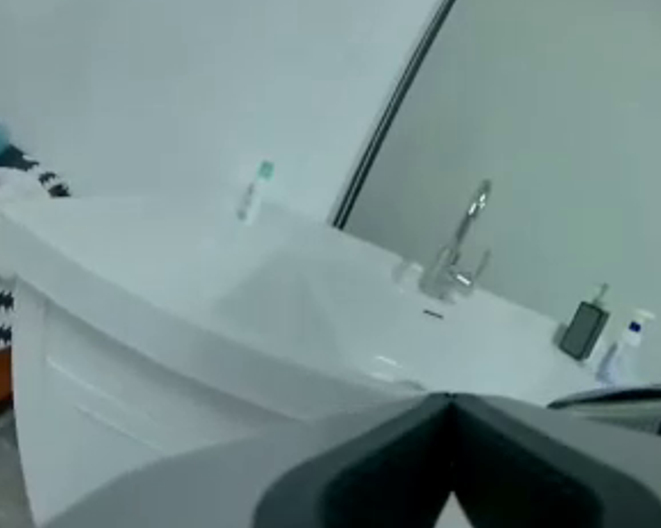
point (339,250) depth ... 70 cm
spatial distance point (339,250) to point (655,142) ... 106 cm
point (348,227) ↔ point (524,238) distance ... 50 cm
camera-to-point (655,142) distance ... 73 cm
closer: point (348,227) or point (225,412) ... Point (225,412)
